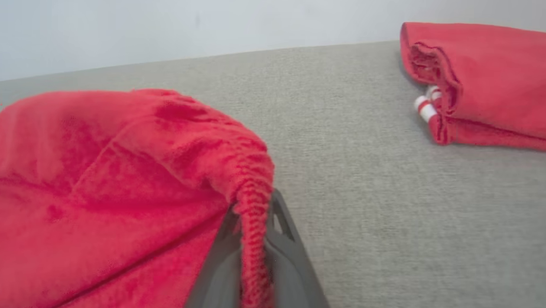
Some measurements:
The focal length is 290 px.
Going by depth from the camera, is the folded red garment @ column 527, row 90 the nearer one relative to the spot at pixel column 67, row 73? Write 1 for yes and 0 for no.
1
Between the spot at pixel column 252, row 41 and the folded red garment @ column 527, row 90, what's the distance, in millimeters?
419 millimetres
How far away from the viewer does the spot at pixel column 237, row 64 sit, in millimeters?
332 millimetres
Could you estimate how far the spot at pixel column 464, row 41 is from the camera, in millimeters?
246 millimetres
